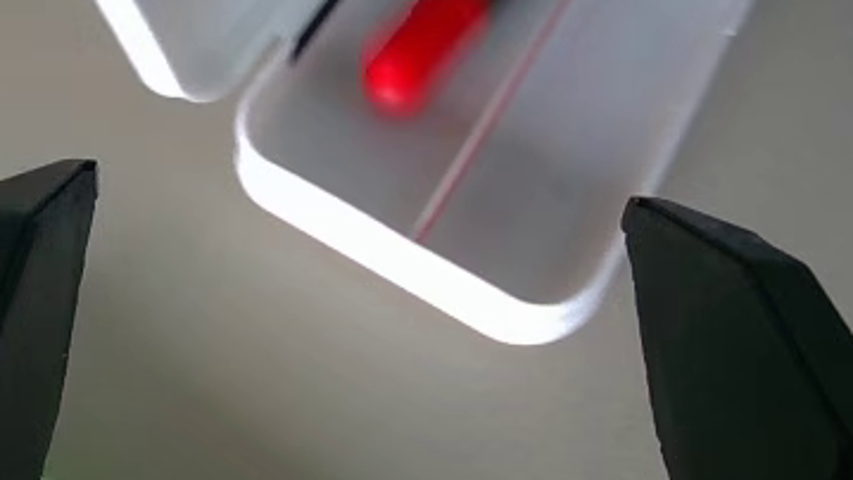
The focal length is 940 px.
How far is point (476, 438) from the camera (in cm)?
18.1
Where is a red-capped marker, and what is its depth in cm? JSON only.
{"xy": [445, 20], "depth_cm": 21.4}
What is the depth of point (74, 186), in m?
0.112
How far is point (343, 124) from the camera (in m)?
0.215
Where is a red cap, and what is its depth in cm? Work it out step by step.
Position in the image: (402, 67)
Edges: (405, 20), (452, 55)
Span in pixels = √((452 - 405)² + (55 - 20)²) = 59 px
Physical span ≈ 1.3 cm
Depth = focal length · physical span / span in pixels = 940 · 1.3 / 59 = 20.7 cm
